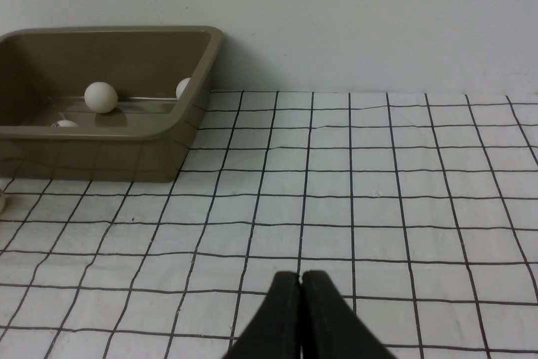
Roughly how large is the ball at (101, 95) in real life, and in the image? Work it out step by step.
Actual span ≈ 3.9 cm
Endpoints: (101, 82), (101, 113)
Apparent span = 113 − 82 = 31 px
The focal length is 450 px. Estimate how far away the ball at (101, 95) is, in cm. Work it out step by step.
Distance = focal length × actual span ÷ apparent span = 450 × 3.9 ÷ 31 = 56.6 cm
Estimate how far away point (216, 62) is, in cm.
60.4
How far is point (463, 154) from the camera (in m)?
0.493
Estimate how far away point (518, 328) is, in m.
0.341
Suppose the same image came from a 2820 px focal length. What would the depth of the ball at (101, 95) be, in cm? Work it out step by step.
Distance = focal length × actual span ÷ apparent span = 2820 × 3.9 ÷ 31 = 354.8 cm
